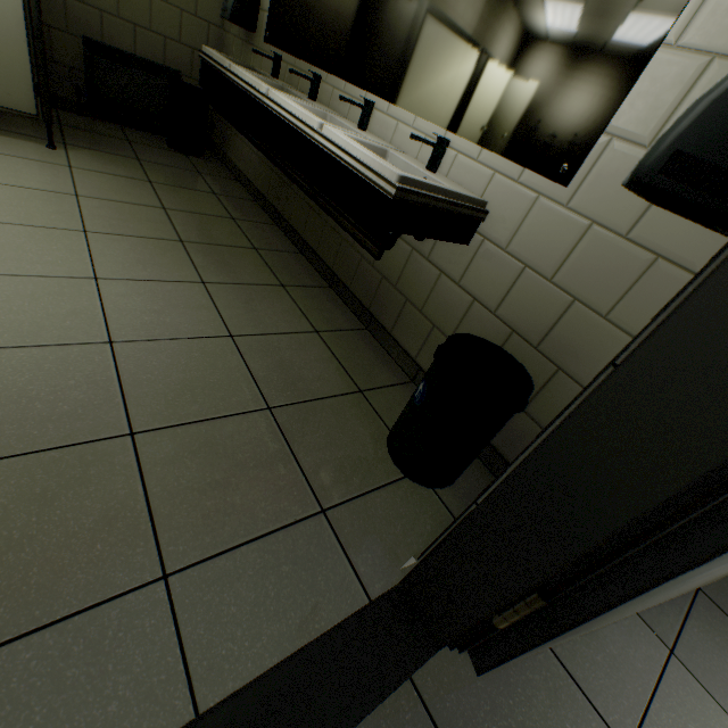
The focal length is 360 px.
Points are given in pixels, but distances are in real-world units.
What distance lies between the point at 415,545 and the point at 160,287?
176 centimetres

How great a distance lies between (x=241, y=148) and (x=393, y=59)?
7.20 feet

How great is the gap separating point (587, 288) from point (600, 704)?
1.37 metres

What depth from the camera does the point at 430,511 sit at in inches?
57.2

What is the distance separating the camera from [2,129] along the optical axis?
267 cm

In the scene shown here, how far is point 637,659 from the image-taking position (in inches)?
50.9

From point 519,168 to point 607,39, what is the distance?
447 millimetres

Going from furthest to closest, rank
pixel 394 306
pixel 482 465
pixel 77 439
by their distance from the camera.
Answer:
pixel 394 306 > pixel 482 465 > pixel 77 439

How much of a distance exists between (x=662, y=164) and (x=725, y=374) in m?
0.38

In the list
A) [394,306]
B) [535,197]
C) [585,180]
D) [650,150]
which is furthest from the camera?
[394,306]

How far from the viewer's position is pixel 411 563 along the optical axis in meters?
1.18

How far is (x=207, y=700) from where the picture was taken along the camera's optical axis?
0.83 meters

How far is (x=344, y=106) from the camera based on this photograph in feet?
7.74

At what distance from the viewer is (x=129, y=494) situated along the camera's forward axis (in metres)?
1.10

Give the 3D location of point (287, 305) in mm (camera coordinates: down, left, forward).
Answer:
(-361, 473, 2244)

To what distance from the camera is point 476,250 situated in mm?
1723

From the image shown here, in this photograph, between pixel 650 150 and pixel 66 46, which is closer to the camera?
pixel 650 150

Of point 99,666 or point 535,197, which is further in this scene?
point 535,197

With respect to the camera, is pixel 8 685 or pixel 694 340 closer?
pixel 694 340

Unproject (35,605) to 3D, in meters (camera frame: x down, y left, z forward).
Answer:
(0.56, 0.76, 0.84)

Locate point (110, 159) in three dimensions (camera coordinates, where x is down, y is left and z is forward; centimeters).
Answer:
(-166, 206, 296)

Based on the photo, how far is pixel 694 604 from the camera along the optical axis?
5.21 ft

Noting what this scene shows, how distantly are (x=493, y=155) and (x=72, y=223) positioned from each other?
7.49ft
